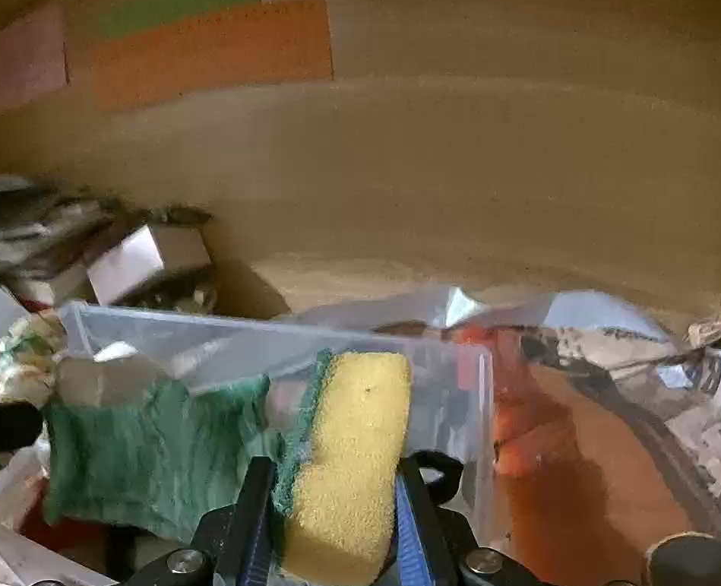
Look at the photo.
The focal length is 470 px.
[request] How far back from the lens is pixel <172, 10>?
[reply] about 0.293 meters
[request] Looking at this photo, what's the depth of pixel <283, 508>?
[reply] about 0.098 meters
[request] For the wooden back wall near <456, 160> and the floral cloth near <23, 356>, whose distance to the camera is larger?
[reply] the wooden back wall
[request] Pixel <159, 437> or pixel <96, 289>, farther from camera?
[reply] pixel <96, 289>
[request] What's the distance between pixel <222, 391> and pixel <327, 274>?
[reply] about 0.198 meters
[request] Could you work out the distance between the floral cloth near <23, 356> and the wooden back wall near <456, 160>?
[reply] about 0.284 meters
